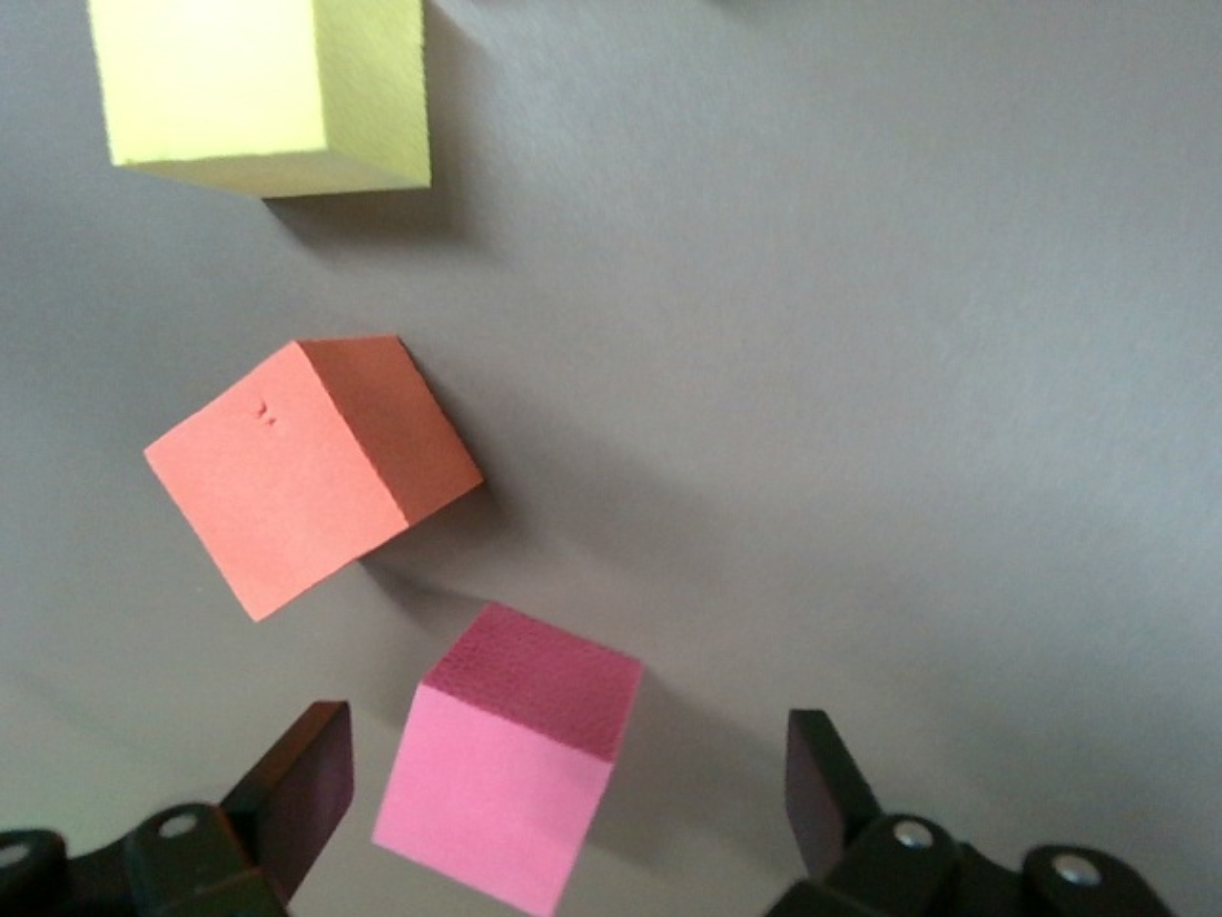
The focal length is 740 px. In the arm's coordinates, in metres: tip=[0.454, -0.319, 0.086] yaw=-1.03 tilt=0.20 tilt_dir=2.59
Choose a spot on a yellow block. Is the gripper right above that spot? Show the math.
Yellow block: pixel (249, 96)
Where the gripper would land: (636, 597)
Gap right in the picture ≈ -0.085 m
Gap up in the picture ≈ 0.150 m
Picture right, in the arm's axes = (cos(yaw), sin(yaw)) = (cos(-1.03), sin(-1.03)) = (0.515, -0.857)
Picture up, in the arm's axes = (-sin(yaw), cos(yaw)) = (0.857, 0.515)
Move = gap right × picture right + gap up × picture up = -0.085 × (0.515, -0.857) + 0.150 × (0.857, 0.515) = (0.085, 0.150) m
New position = tip + move = (0.454, -0.319) + (0.085, 0.150) = (0.539, -0.169) m
Length of the move = √(0.085² + 0.150²) = 0.172 m
Lined up (within 0.02 m)? 0.172 ≥ 0.02, so no
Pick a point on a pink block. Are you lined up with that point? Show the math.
Pink block: pixel (520, 717)
Where the gripper would land: (636, 597)
Gap right in the picture ≈ -0.025 m
Gap up in the picture ≈ -0.016 m
Picture right, in the arm's axes = (cos(yaw), sin(yaw)) = (cos(-1.03), sin(-1.03)) = (0.515, -0.857)
Picture up, in the arm's axes = (-sin(yaw), cos(yaw)) = (0.857, 0.515)
Move = gap right × picture right + gap up × picture up = -0.025 × (0.515, -0.857) + (-0.016) × (0.857, 0.515) = (-0.027, 0.013) m
New position = tip + move = (0.454, -0.319) + (-0.027, 0.013) = (0.427, -0.306) m
Length of the move = √((-0.027)² + 0.013²) = 0.030 m
Lined up (within 0.02 m)? 0.030 ≥ 0.02, so no
